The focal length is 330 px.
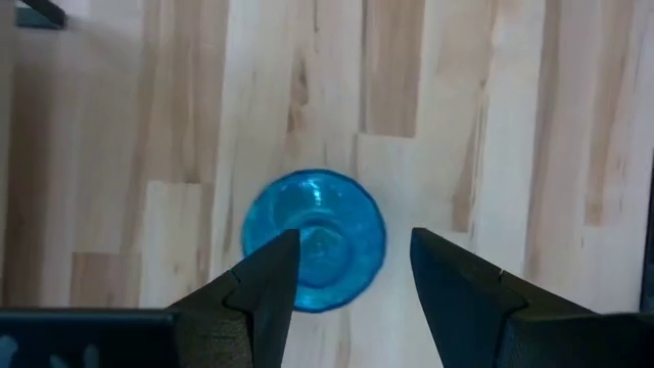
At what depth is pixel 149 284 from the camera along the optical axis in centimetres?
21.6

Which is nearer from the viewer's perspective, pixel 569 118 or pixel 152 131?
pixel 152 131

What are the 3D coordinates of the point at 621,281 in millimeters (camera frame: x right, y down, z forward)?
(218, 71, 243)

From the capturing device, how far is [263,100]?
0.220 meters

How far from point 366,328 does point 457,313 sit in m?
0.168

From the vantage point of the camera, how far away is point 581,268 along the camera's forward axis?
241 millimetres

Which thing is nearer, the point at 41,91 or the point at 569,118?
the point at 41,91

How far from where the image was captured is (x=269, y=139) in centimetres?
22.1

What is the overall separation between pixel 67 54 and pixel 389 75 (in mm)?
210

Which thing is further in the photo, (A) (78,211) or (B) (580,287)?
(B) (580,287)

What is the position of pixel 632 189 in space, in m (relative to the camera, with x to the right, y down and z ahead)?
(0.225, 0.002, 0.243)

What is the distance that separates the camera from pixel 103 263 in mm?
214

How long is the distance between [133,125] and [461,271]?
0.218 m

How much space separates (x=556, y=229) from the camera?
0.239 metres

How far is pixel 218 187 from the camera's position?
0.718 feet

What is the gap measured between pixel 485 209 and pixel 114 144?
25.5cm

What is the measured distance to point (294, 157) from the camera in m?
0.222
